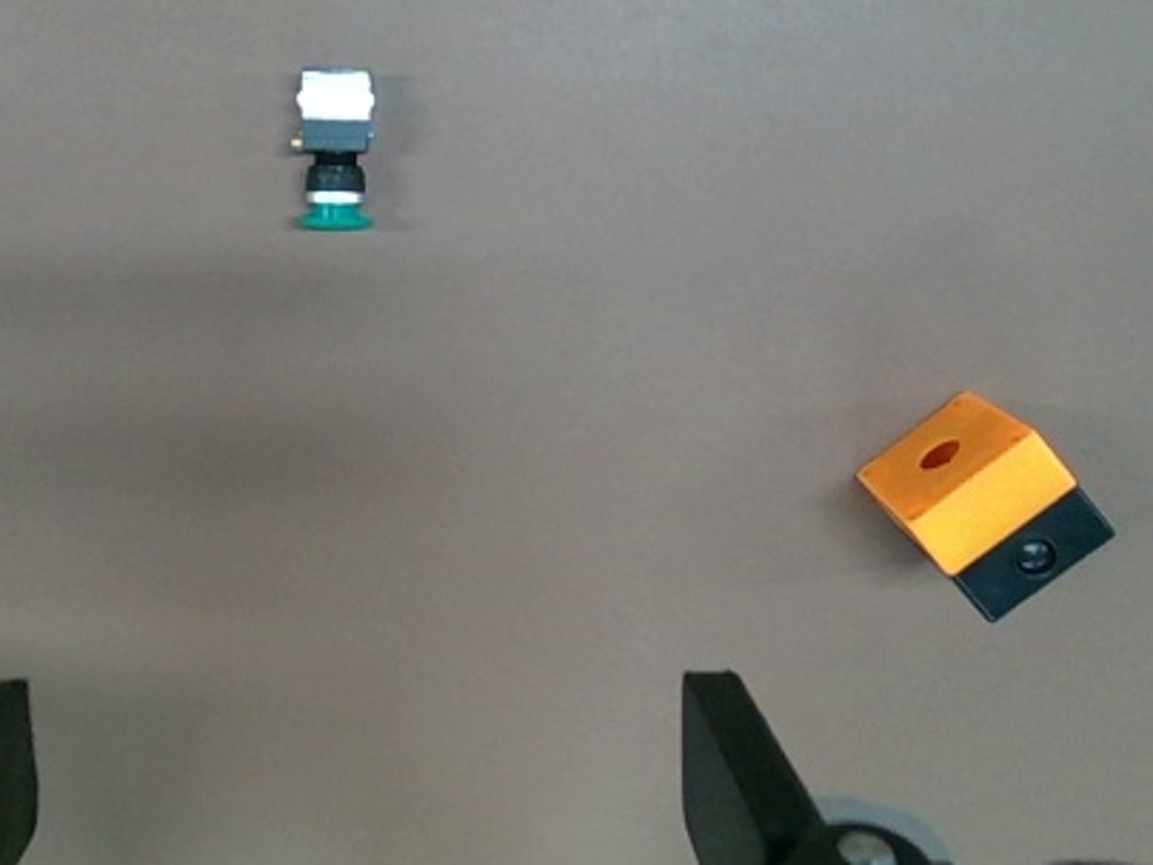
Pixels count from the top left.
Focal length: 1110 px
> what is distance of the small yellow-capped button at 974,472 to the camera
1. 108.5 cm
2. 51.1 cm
2
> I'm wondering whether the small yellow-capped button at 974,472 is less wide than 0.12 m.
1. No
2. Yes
2
